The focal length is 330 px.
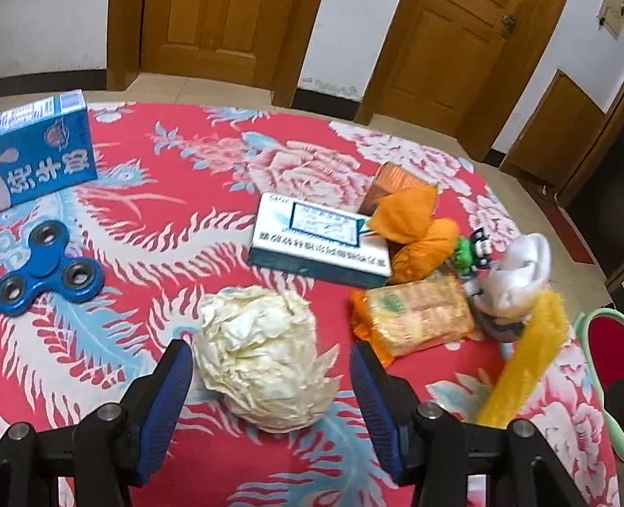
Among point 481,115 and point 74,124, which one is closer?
point 74,124

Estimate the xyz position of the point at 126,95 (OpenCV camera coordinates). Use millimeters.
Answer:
(-901, -806, 1343)

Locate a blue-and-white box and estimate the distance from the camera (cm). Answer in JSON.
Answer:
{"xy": [321, 244], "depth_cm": 20.4}

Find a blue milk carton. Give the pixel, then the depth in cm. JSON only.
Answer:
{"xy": [25, 158], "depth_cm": 15.7}

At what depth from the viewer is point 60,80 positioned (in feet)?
3.963

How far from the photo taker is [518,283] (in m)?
0.181

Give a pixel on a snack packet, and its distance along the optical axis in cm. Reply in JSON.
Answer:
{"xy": [420, 315], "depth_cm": 18.7}

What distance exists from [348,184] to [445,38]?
1.899 metres

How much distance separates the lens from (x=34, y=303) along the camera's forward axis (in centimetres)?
13.8

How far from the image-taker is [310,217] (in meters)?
0.216

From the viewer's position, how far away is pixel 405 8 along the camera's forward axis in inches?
49.12

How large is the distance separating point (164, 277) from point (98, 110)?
0.235 m

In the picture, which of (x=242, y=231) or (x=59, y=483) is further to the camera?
(x=242, y=231)

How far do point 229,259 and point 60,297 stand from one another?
0.347 feet

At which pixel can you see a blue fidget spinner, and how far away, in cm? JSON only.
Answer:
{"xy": [48, 272], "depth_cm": 14.3}

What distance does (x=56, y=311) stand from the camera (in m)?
0.141

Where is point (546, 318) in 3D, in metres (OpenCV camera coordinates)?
(0.126, 0.033, 0.143)

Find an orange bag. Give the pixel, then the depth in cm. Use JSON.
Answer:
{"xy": [414, 233], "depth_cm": 20.6}

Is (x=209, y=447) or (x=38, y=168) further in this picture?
(x=38, y=168)

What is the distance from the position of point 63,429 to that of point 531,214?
90.23 inches

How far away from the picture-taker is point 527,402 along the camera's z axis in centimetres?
19.3

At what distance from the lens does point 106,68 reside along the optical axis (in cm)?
124.6
